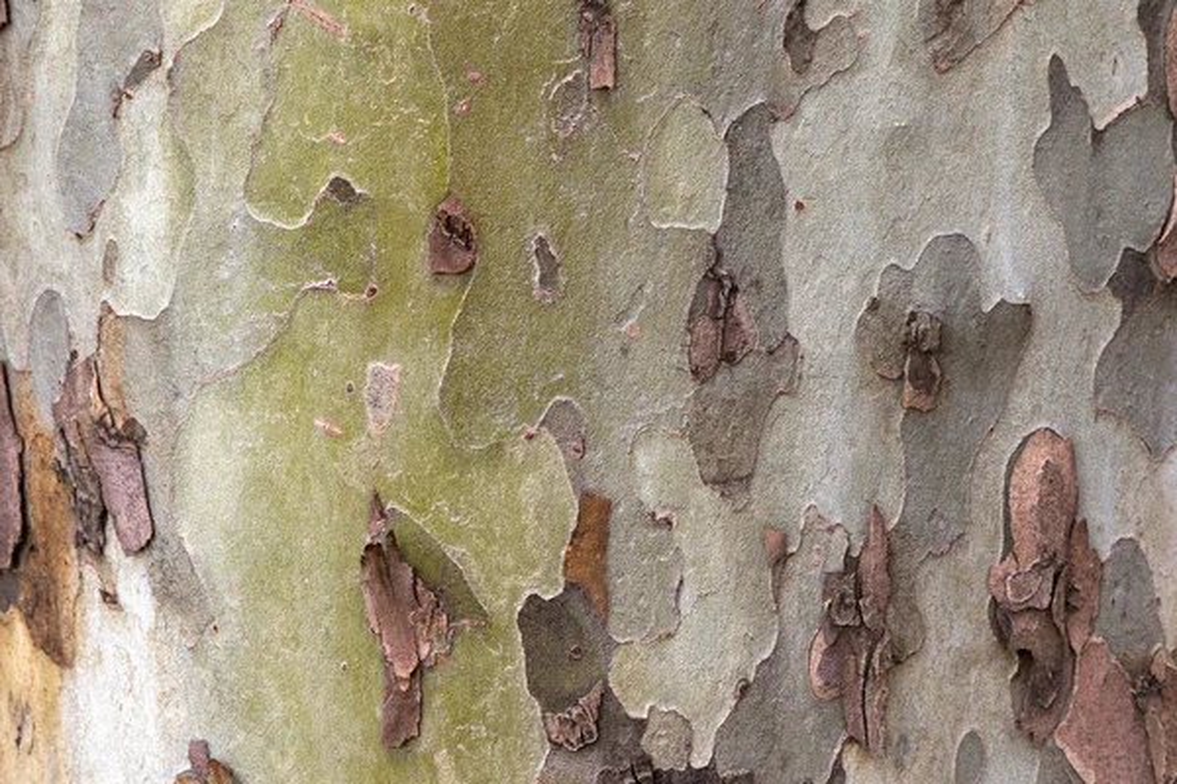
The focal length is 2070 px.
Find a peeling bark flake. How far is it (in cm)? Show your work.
Location: (1044, 579)
Opposite edges: (1040, 739), (1044, 430)
Size in the image = √((1044 - 1040)² + (739 - 430)²) = 309 px
True size ≈ 10.0 cm
Distance = focal length · true size / size in the image = 2070 · 10.0 / 309 = 67.0 cm
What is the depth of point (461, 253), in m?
0.638
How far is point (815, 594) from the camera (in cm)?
67.5
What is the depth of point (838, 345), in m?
0.670
